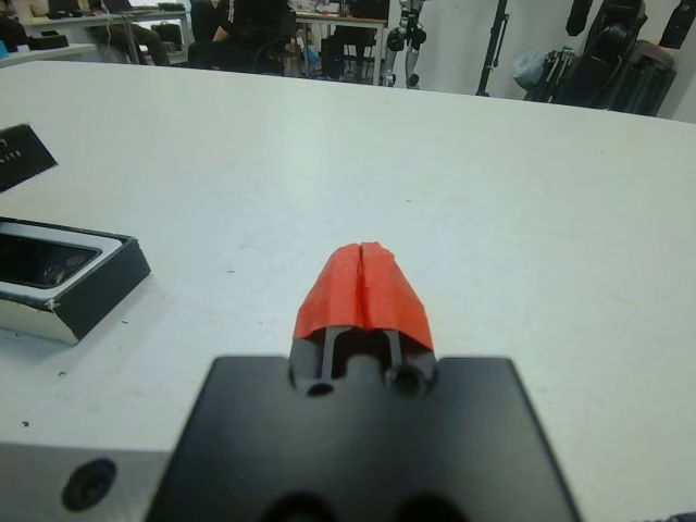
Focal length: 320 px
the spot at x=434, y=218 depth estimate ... 22.6 cm
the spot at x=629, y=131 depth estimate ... 47.5 cm
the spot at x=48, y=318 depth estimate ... 11.7 cm
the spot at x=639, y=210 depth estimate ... 26.1 cm
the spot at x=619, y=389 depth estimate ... 12.6 cm
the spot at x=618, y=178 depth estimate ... 31.4 cm
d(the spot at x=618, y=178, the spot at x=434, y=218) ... 22.7 cm
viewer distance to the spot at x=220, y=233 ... 19.3 cm
